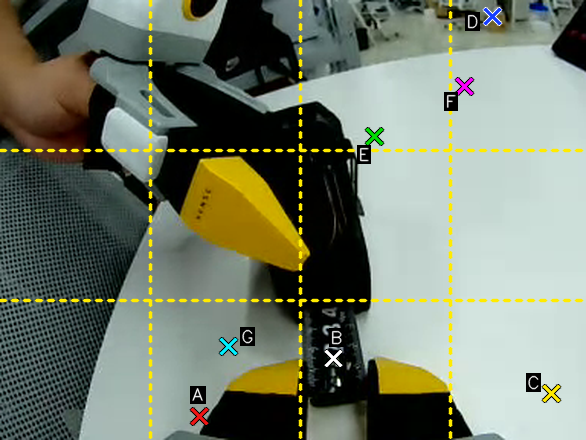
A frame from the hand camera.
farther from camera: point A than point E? No.
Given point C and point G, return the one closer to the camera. Point C.
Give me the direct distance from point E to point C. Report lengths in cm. Approximately 26.4 cm.
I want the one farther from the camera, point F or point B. Point F.
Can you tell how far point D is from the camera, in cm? Approximately 290.5 cm.
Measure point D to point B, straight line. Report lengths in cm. Approximately 453.5 cm.
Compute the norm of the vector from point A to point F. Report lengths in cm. Approximately 41.6 cm.
